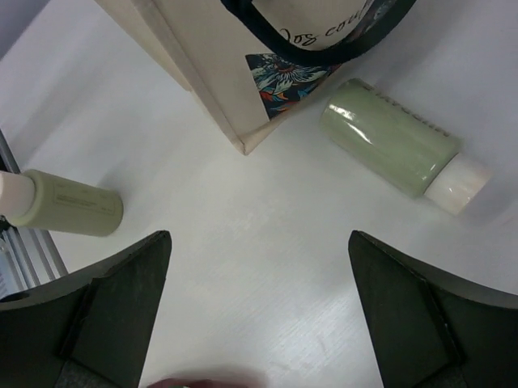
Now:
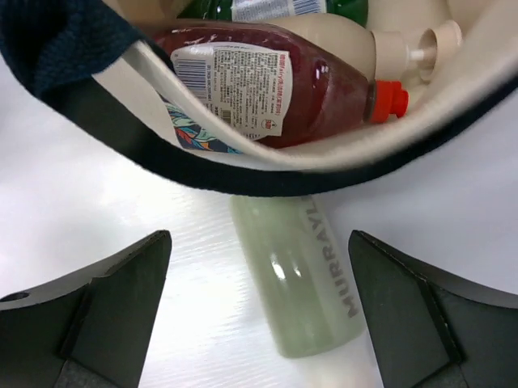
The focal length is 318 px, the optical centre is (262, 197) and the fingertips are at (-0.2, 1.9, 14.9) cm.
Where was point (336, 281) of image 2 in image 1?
[422, 122]
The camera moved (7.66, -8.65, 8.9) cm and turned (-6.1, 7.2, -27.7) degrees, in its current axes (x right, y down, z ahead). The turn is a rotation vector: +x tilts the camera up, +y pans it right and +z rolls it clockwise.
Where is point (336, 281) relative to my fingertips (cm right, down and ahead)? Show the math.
In image 1: (422, 122)
Lens distortion: small
Without the rotation = (422, 122) rotated by (6.1, -7.2, 27.7) degrees = (401, 164)
Shift in y = 164 - 281 = -117 px
Pixels from centre = 164 - 197 = -33 px
Depth = (focal length · move down - pixels from centre · move ahead) / shift = (318 · (-8.65) - (-33) · 8.9) / (-117) = (-2750.7 - (-293.7)) / (-117) = -2457 / (-117) = 21.0 cm
Right of the camera = (x - centre x) · depth / focal length = (336 - 262) · 21.0 / 318 = 4.9 cm
Down from the camera = (y - centre y) · depth / focal length = (281 - 197) · 21.0 / 318 = 5.5 cm
From the fingertips = (right, down, depth) - fingertips = (4.9, 5.5, 21.0) - (-0.2, 1.9, 14.9) = (5.1, 3.6, 6.1) cm
If I closed now, would that point be between the fingertips? no
